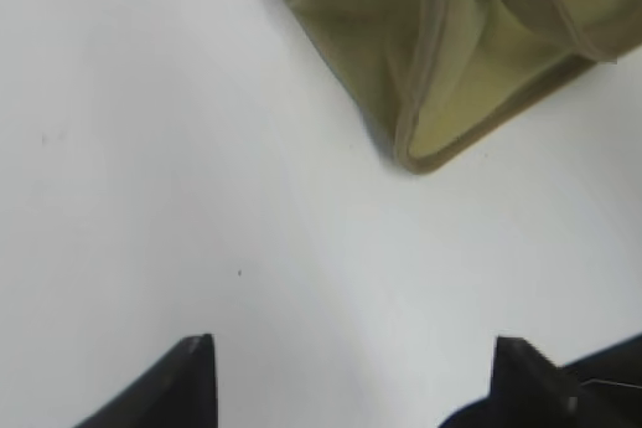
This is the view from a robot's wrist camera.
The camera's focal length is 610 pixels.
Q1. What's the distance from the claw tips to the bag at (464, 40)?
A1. About 18.4 cm

